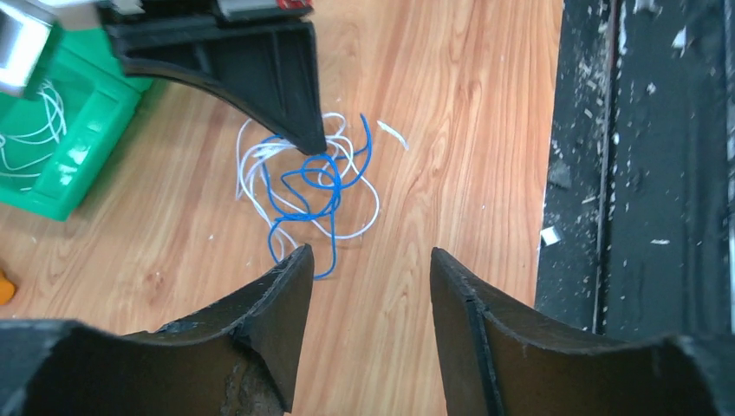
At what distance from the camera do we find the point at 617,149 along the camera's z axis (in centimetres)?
24.4

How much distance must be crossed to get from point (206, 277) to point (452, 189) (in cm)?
19.4

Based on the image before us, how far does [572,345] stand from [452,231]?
0.637ft

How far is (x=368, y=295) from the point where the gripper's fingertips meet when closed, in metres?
0.112

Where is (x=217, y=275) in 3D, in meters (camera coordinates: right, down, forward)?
(-0.117, 0.048, 0.280)

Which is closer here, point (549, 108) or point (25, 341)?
point (25, 341)

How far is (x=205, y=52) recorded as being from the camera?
187mm

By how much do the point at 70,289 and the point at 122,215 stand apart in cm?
7.2

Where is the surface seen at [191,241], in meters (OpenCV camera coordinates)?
(-0.144, 0.023, 0.293)

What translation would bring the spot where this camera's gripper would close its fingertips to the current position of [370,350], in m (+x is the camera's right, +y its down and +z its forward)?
(-0.001, 0.073, 0.094)

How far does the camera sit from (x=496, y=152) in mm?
262

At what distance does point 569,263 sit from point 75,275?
1.253 ft

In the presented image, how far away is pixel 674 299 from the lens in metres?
0.214

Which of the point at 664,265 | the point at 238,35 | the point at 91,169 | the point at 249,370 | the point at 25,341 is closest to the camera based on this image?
the point at 25,341

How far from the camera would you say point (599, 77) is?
0.280 metres

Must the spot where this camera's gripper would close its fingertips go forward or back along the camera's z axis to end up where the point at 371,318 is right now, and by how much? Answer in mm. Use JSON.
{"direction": "forward", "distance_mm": 100}

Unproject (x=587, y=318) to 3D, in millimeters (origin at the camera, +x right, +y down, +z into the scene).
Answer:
(136, 68, 237)

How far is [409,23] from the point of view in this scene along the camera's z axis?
30.6cm

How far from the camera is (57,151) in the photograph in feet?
0.936

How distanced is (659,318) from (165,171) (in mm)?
370

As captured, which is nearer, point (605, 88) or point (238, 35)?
point (238, 35)

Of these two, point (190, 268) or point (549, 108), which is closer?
point (549, 108)

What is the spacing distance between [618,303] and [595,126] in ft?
0.418

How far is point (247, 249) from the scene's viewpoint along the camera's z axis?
0.281 meters

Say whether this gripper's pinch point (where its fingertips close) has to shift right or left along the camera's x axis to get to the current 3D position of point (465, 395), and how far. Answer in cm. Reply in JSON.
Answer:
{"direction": "right", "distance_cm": 2.3}

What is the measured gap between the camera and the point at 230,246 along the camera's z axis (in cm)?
28.5

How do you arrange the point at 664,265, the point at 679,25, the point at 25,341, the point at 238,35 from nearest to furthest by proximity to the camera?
the point at 25,341 < the point at 238,35 < the point at 664,265 < the point at 679,25
